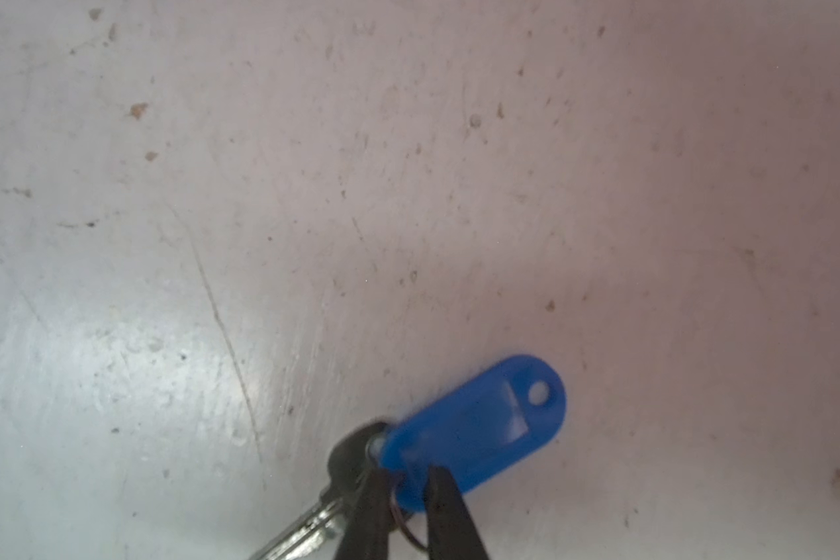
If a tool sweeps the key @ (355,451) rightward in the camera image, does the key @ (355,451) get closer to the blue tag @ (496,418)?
yes
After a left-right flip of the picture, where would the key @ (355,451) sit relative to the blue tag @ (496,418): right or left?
right
